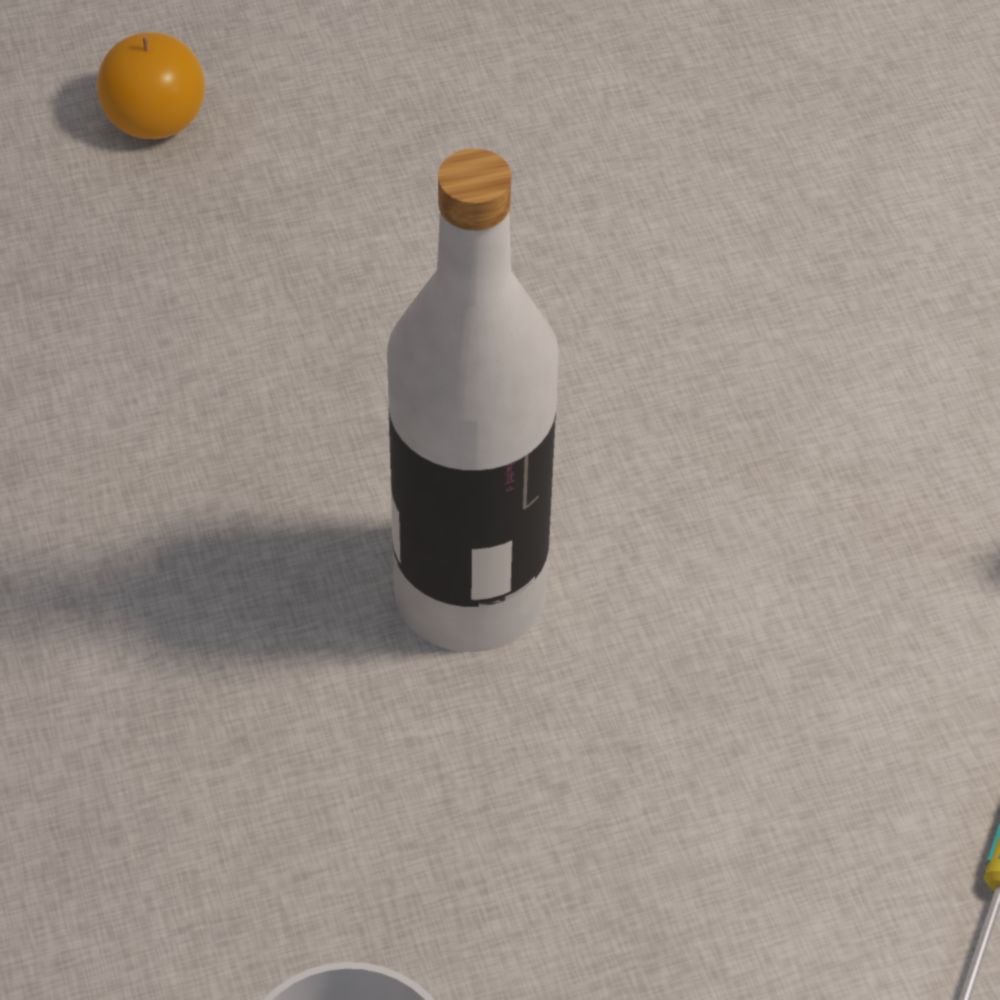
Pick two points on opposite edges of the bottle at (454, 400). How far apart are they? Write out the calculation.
Real span: about 7.4 cm
Opposite edges: (388, 400), (555, 400)
Apparent span = 555 - 388 = 167 px
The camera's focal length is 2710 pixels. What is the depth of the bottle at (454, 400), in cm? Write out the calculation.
Depth = focal length * real span / apparent span = 2710 * 7.4 / 167 = 120.1 cm
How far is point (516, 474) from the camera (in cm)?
121.7
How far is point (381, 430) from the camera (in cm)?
140.5
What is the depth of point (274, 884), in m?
1.250
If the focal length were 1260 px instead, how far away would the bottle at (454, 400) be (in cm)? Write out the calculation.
Depth = focal length * real span / apparent span = 1260 * 7.4 / 167 = 55.8 cm
